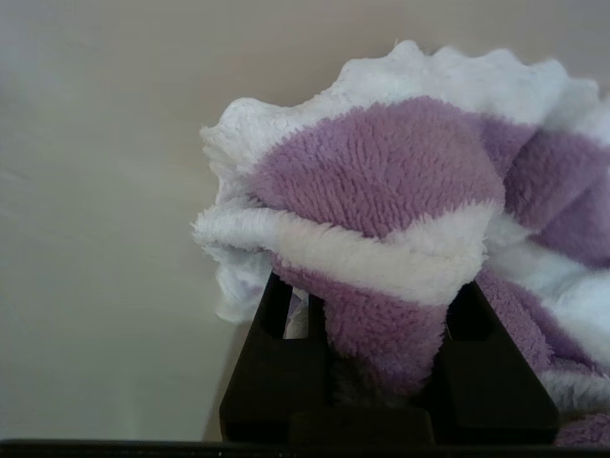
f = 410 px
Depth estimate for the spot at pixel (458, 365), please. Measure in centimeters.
Roughly 7.7 cm
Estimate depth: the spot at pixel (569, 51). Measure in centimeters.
Roughly 11.5 cm
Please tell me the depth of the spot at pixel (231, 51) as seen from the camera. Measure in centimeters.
Roughly 11.9 cm
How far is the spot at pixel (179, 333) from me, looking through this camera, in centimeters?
Roughly 16.0 cm
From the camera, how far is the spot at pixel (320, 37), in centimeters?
Roughly 11.6 cm
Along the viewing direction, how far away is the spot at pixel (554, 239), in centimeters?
Roughly 12.5 cm
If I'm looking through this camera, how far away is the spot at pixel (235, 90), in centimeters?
Roughly 12.9 cm
